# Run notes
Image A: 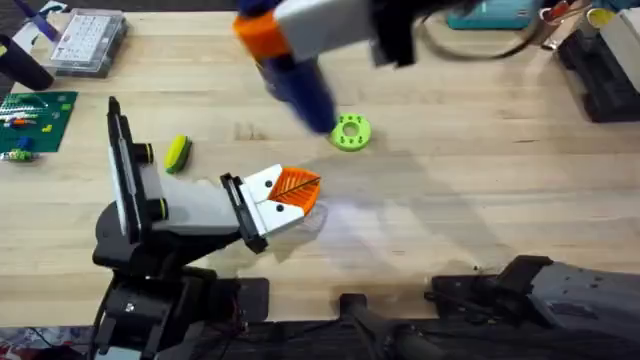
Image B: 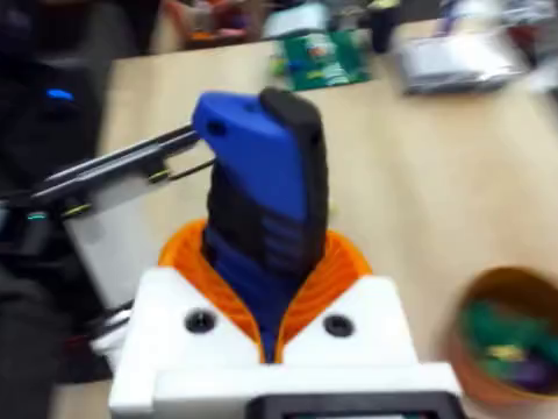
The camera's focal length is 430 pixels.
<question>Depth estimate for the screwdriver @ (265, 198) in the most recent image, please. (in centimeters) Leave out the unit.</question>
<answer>14.2</answer>
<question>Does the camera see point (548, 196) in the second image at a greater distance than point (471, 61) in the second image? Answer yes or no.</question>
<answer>no</answer>
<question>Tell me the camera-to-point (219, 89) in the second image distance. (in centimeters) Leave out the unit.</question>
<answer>76.1</answer>
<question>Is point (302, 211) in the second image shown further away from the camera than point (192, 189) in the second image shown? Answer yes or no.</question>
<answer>no</answer>
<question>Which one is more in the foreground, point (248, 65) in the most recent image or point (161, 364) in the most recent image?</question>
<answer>point (161, 364) in the most recent image</answer>
